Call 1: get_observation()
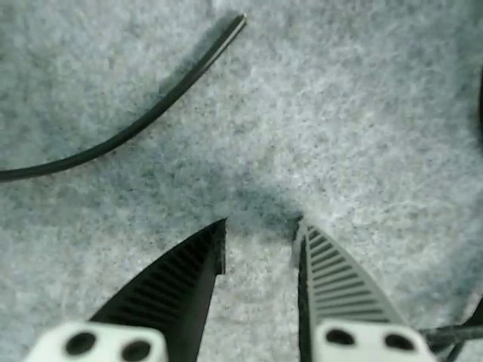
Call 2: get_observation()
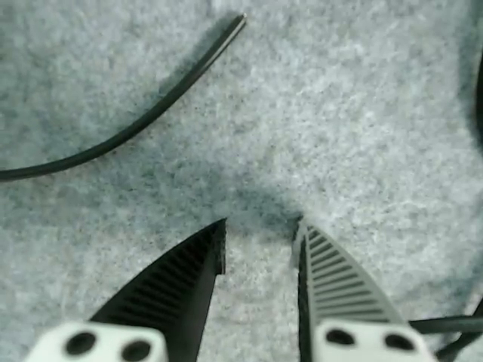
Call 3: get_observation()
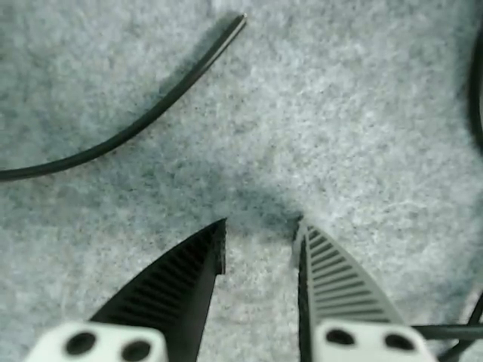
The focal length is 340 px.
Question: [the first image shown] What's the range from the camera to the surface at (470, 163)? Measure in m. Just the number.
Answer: 0.111

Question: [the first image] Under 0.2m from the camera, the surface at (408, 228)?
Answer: yes

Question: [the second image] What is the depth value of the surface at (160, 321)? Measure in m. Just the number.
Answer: 0.093

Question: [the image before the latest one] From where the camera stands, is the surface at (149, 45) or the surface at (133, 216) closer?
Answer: surface at (149, 45)

